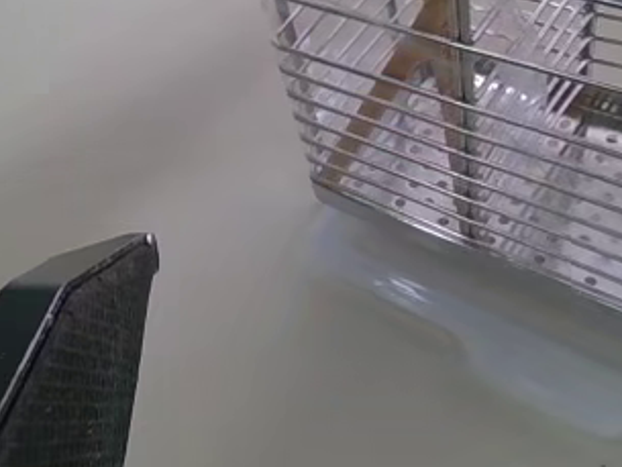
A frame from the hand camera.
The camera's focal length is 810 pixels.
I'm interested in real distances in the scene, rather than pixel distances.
[request] Can you estimate how far the point at (86, 435) is from the point at (410, 149)? Tell me briefly.
[reply] Straight line: 20.0 centimetres.
[request] How far away does the point at (527, 310) sit from the point where this was shot? Answer in a sentence.
[reply] Its depth is about 26.9 centimetres.
[request] How far does the camera sit from the point at (115, 304)? Tell me briefly.
[reply] 8.7 centimetres.
[request] Give me the depth of the point at (86, 435). Answer in a sentence.
[reply] Its depth is about 7.7 centimetres.
[request] Can you see whether the point at (111, 439) or the point at (284, 39) is farther from the camera? Answer in a sentence.
[reply] The point at (284, 39) is further.
[request] Compared to the point at (147, 241), how much farther from the lens is the point at (410, 149)? Tell me briefly.
[reply] Estimated 16.3 centimetres.
[request] What's the as-the-crow-flies distance from the point at (147, 241) to the point at (284, 39)? Answer in a sentence.
[reply] They're about 15.2 centimetres apart.
